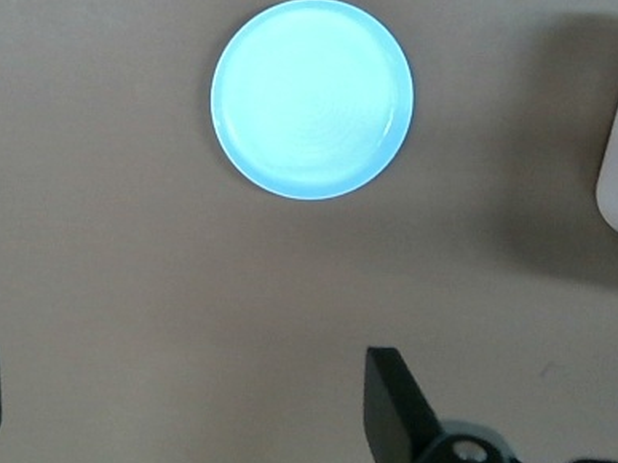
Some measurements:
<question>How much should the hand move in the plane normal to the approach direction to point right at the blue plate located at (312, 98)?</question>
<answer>Right by 9.6 cm, up by 7.1 cm.</answer>
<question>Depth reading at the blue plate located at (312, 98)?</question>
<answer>Around 58.2 cm.</answer>
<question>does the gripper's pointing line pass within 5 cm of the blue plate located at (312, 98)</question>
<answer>No.</answer>
